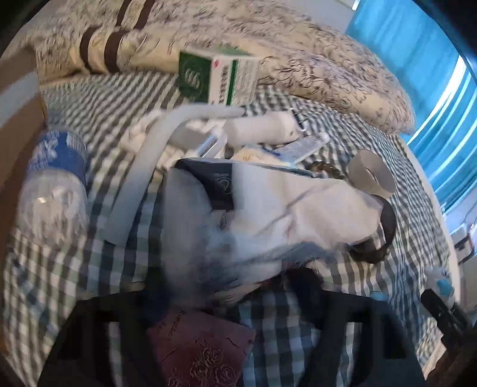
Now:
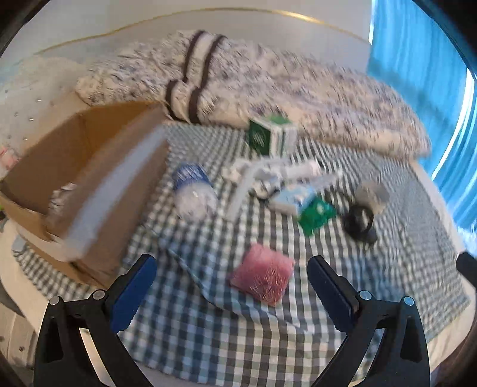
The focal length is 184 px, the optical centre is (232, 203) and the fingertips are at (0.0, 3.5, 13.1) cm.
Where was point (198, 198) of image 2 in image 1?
[45, 204]
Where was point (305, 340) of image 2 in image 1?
out of view
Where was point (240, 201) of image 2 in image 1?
[135, 194]
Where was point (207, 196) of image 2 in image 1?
[66, 198]
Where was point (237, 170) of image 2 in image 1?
[142, 128]
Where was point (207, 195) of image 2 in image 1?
[65, 195]
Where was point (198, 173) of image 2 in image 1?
[51, 149]
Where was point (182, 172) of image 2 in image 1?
[35, 150]
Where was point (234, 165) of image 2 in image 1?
[141, 121]
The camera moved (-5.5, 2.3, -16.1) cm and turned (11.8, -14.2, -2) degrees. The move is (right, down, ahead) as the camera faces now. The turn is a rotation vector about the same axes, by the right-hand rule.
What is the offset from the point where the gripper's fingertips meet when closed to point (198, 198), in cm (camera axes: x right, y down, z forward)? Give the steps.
In image 1: (45, 204)
Lens distortion: too large to triangulate
Estimated depth: about 26.2 cm
Right of the camera = (x - centre x) * depth / focal length = (198 - 232) * 26.2 / 184 = -4.8 cm
Down from the camera = (y - centre y) * depth / focal length = (198 - 203) * 26.2 / 184 = -0.7 cm
Offset = (right, down, depth) - fingertips = (-4.8, -0.7, 26.2) - (0.0, 3.5, 13.1) = (-4.8, -4.2, 13.1) cm
Would closing now pinch that exact spot? no
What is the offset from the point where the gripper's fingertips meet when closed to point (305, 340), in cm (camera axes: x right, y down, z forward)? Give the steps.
In image 1: out of view, so can't triangulate
Estimated depth: about 14.8 cm
Right of the camera: about 8.1 cm
Down from the camera: about 15.0 cm
Offset = (right, down, depth) - fingertips = (8.1, 15.0, 14.8) - (0.0, 3.5, 13.1) = (8.1, 11.5, 1.7) cm
Would closing now pinch that exact spot? no
